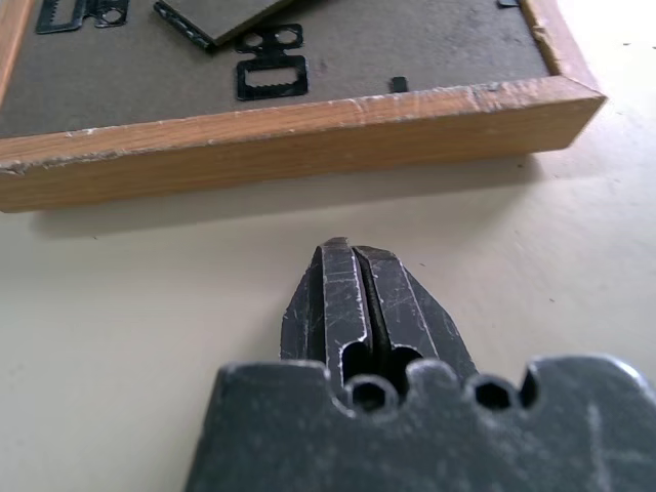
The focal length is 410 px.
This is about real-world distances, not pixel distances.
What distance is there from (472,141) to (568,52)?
0.118ft

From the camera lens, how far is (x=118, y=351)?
0.109 metres

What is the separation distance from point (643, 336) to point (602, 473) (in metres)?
0.079

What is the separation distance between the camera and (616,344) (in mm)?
101

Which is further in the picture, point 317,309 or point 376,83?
point 376,83

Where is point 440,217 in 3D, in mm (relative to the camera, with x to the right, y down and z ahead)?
(35, -8, 119)

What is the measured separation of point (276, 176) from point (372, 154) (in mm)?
30

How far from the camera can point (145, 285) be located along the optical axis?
117 millimetres

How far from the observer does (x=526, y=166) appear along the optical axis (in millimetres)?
125

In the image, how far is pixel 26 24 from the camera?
14.2cm

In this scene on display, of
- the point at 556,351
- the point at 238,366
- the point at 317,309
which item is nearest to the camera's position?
the point at 238,366

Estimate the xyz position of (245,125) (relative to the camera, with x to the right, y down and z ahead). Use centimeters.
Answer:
(-2.0, -3.2, 10.7)

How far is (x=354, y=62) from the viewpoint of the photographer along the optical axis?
0.396ft

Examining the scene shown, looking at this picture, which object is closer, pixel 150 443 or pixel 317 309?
pixel 317 309

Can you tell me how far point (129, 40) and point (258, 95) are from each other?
53mm

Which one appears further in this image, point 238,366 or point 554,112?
point 554,112

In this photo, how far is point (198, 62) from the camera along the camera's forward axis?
12.7 centimetres

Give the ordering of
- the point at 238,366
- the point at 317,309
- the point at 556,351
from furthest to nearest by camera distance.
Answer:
the point at 556,351 → the point at 317,309 → the point at 238,366

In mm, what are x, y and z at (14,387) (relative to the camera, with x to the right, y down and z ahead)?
(-86, 40, 111)

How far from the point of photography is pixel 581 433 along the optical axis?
0.045m

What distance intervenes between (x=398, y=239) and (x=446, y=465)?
0.080 metres

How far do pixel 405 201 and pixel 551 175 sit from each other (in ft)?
0.151

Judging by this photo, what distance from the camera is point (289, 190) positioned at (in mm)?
126
